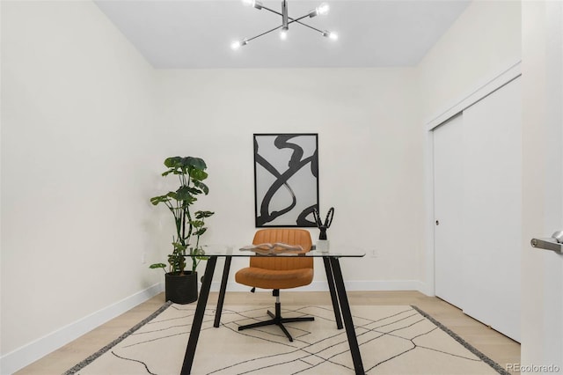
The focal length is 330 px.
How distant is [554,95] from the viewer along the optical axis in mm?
897

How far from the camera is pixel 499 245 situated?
2625 millimetres

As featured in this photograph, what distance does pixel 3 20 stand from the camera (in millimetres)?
2041

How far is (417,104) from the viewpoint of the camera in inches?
167

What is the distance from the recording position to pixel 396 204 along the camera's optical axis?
13.8 feet

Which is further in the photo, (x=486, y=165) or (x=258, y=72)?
(x=258, y=72)

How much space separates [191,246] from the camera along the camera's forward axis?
4.21 meters

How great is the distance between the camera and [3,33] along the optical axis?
2.03 m

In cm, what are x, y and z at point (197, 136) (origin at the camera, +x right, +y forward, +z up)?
(-111, 429, 68)

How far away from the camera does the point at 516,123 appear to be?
2418 millimetres

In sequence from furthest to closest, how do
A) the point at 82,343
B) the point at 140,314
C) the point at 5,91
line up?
1. the point at 140,314
2. the point at 82,343
3. the point at 5,91

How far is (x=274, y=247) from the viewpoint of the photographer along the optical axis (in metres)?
2.27

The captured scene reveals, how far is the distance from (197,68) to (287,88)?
121cm

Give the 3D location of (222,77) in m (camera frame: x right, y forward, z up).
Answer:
(-0.79, 4.32, 1.46)

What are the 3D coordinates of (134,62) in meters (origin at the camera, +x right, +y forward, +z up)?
(-1.68, 3.71, 1.42)

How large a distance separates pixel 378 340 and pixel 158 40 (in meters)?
3.63

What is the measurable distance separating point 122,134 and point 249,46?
5.60 ft

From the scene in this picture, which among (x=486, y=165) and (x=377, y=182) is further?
(x=377, y=182)

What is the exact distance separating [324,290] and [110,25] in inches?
148

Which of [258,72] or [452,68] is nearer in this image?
[452,68]

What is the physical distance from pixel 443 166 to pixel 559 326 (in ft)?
10.1

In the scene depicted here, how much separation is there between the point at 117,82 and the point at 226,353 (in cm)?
280

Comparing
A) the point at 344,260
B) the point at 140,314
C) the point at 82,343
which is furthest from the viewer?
the point at 344,260
